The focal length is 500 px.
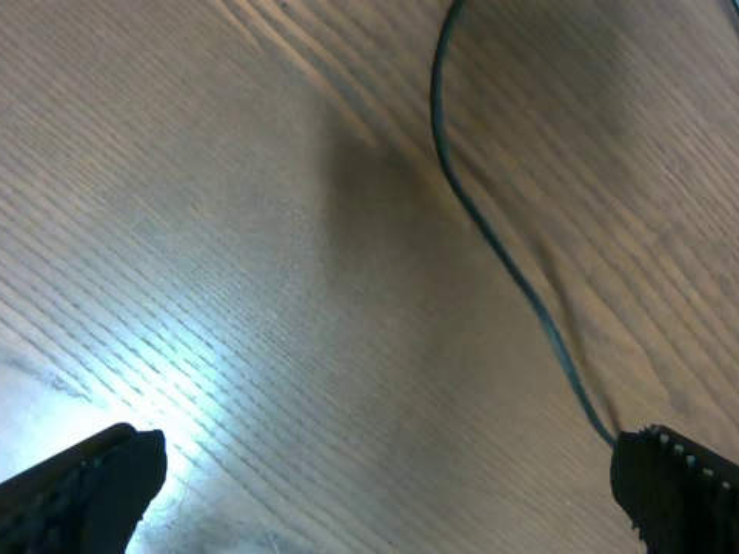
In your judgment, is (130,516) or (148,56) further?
(148,56)

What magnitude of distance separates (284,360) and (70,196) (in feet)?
0.413

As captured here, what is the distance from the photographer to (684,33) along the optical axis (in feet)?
0.895

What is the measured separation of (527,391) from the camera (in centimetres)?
27.3

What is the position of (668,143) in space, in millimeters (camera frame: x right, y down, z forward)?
(171, -76, 276)

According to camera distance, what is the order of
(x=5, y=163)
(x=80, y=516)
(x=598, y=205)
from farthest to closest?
(x=598, y=205) → (x=5, y=163) → (x=80, y=516)

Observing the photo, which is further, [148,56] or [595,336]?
[595,336]

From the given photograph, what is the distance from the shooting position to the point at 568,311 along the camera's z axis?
27.3cm

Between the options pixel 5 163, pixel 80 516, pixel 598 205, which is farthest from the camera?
pixel 598 205

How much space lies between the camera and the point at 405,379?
0.263 metres

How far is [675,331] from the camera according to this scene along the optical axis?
283 millimetres

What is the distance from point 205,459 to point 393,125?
19.3cm

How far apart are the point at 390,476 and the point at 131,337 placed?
149mm

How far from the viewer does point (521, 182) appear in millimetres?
265

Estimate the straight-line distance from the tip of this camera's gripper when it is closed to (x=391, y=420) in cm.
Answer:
17.4

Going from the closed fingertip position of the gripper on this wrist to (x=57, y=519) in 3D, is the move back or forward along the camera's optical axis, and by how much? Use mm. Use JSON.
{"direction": "back", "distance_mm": 21}

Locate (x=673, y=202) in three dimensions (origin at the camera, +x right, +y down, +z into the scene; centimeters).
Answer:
(17.5, -4.3, 27.8)

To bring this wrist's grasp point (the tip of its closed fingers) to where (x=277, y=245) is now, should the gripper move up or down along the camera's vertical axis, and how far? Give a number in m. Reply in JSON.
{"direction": "up", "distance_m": 0.049}

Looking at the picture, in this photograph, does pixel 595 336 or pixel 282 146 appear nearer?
pixel 282 146

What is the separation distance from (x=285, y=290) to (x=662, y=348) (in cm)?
21.8

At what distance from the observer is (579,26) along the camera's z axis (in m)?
0.264

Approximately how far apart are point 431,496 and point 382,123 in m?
0.199

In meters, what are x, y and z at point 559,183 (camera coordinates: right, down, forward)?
(0.104, -0.051, 0.268)

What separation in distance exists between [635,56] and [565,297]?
0.140 metres

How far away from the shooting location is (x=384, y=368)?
26.1cm

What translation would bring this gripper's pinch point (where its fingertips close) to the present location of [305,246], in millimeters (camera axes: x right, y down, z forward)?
(-35, -49, 157)

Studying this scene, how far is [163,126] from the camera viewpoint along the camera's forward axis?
240mm
